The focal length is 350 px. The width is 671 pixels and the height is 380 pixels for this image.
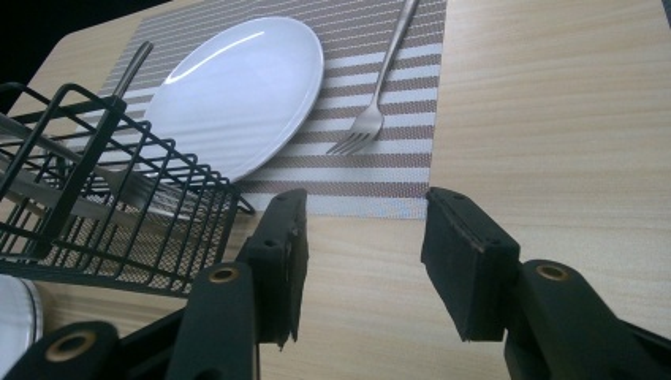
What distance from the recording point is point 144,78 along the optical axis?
16.80 inches

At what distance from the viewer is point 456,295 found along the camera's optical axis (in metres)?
0.078

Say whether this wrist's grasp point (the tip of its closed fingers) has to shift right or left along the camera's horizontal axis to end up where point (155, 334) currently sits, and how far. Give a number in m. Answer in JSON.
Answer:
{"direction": "left", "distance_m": 0.042}

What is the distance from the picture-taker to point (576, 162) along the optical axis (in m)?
0.195

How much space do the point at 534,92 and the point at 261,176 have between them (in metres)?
0.204

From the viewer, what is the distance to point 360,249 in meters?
0.220

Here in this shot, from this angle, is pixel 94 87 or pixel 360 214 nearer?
pixel 360 214

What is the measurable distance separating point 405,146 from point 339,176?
0.052 m

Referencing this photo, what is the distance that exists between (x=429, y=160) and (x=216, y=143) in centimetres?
19.1

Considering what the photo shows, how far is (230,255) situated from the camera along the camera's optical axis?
0.254 metres

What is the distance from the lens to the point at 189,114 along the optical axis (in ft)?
1.132

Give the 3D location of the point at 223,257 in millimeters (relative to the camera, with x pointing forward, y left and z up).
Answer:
(254, 82, -49)

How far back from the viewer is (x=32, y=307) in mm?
282

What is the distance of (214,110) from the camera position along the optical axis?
0.334m

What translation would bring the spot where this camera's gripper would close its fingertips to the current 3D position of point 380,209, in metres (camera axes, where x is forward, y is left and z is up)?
(0.115, -0.021, -0.006)

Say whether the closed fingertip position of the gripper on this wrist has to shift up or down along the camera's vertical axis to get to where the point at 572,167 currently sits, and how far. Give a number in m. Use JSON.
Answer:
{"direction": "up", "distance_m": 0.020}

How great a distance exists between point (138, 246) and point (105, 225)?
0.153 m

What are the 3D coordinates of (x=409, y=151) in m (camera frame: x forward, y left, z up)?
(0.239, -0.051, 0.027)

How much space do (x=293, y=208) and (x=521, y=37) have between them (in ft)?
0.791

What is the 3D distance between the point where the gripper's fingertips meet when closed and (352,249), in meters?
0.114

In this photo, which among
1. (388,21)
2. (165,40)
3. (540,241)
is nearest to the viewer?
(540,241)

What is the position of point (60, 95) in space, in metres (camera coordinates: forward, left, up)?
(0.139, 0.112, 0.039)

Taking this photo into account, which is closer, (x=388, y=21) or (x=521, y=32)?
(x=521, y=32)

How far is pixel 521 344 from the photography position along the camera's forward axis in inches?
2.58

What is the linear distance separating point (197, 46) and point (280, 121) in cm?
20.8

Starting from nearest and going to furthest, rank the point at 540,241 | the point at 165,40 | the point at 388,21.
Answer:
the point at 540,241, the point at 388,21, the point at 165,40

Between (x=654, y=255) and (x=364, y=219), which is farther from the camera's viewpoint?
(x=364, y=219)
